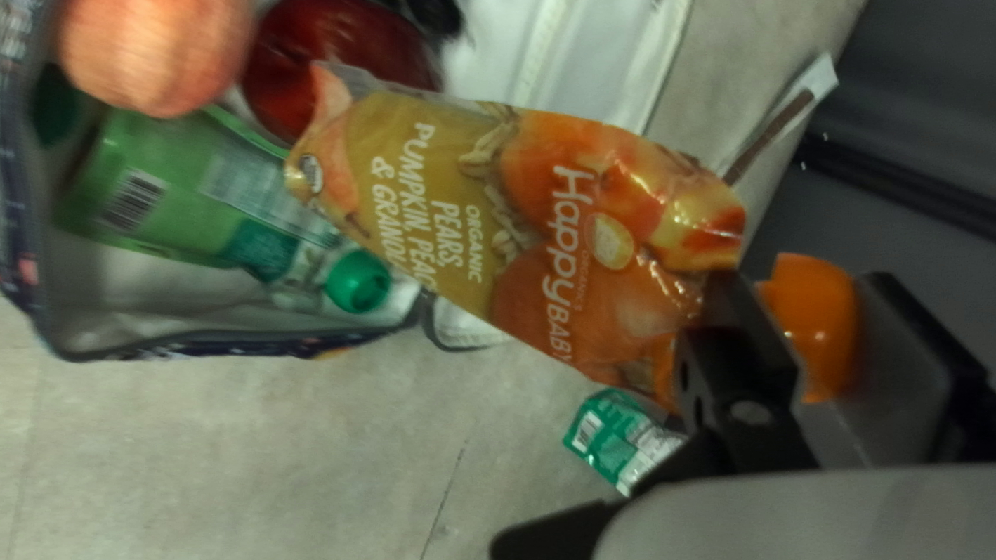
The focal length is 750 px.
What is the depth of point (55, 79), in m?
0.262
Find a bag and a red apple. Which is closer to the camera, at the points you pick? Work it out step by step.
Bag: at (15, 236), depth ≈ 23.8 cm
Red apple: at (335, 36), depth ≈ 29.9 cm
Compare the depths: 23.8 < 29.9
Answer: bag
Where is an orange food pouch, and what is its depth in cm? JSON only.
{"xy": [510, 226], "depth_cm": 17.7}
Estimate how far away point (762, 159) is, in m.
0.682
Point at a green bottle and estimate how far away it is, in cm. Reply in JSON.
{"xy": [182, 194], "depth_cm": 31.7}
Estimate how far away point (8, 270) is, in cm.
25.0
